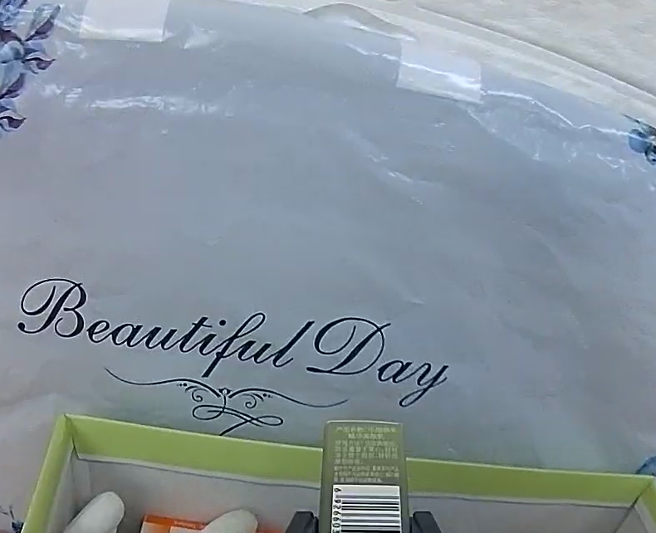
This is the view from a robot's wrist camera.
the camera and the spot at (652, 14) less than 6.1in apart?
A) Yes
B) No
B
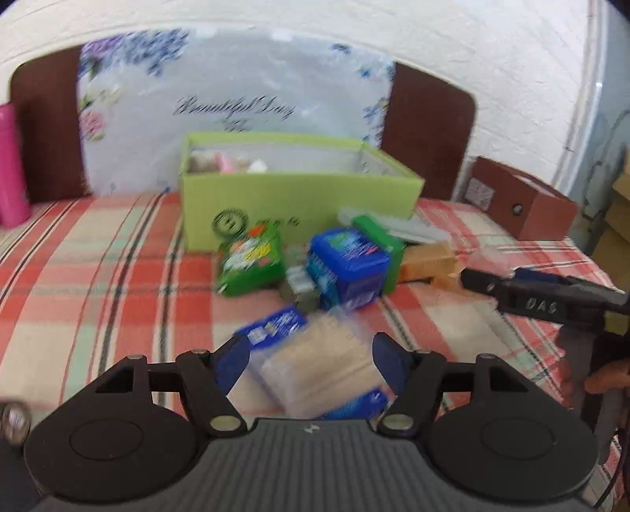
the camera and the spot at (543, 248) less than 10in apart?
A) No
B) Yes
A
